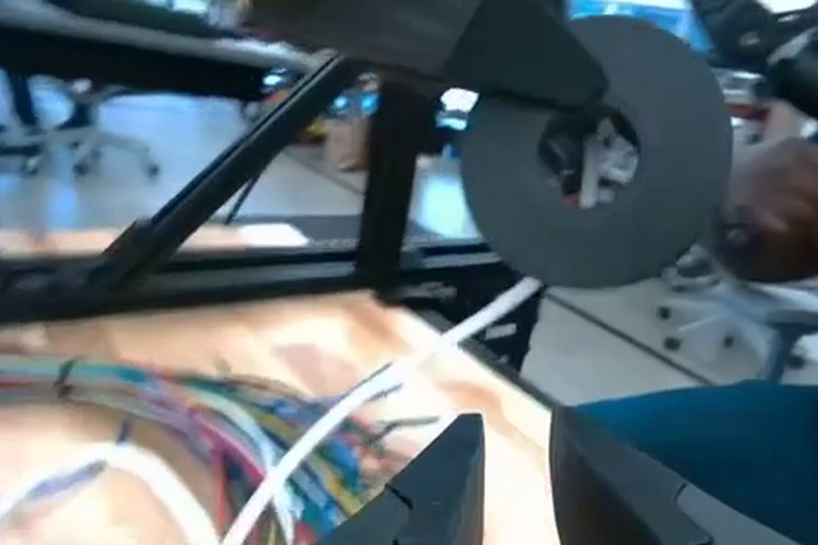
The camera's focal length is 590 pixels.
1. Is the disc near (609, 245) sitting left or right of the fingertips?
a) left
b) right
b
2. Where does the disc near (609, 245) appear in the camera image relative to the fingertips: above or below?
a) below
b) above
b
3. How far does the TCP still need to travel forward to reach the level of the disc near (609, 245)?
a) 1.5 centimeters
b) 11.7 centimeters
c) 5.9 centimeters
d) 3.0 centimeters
c
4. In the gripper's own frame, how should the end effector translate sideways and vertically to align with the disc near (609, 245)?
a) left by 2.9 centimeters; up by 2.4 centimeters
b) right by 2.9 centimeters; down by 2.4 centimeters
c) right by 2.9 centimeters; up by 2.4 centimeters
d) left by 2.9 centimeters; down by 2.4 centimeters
c
